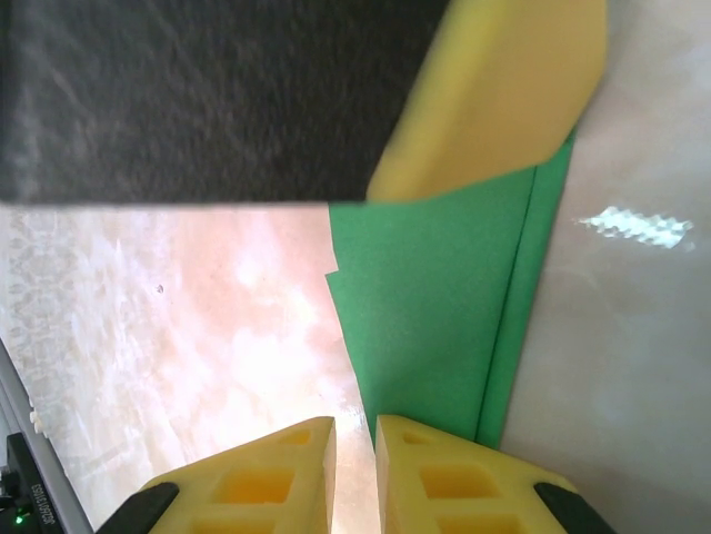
does the spot at pixel (368, 416) sit closer to the lens than the spot at pixel (181, 501) does
True or false?
=> False
From where this photo was taken, how far away is the spot at pixel (446, 249)?
=> I'd say 82 millimeters.
How far is the spot at pixel (629, 458) from me, looking through this camera?
=> The depth is 64 millimeters.
